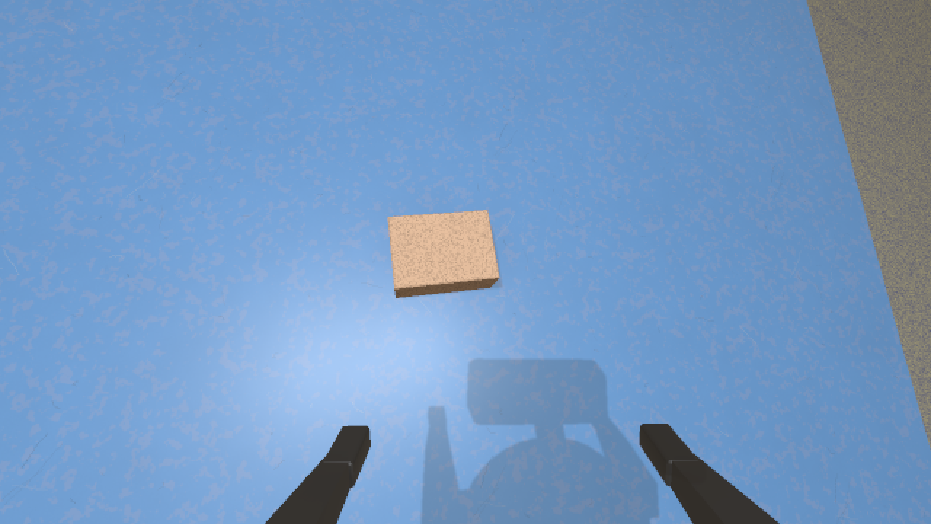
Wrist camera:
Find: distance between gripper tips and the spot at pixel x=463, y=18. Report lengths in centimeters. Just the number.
33.5
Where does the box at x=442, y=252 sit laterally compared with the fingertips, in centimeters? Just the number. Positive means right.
-2.8
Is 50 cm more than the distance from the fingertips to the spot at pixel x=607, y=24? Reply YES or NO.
YES
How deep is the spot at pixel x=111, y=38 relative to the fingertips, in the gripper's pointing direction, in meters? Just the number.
0.182
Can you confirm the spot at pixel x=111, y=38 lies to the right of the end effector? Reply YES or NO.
NO
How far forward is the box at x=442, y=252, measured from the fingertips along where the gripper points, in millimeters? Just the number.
121
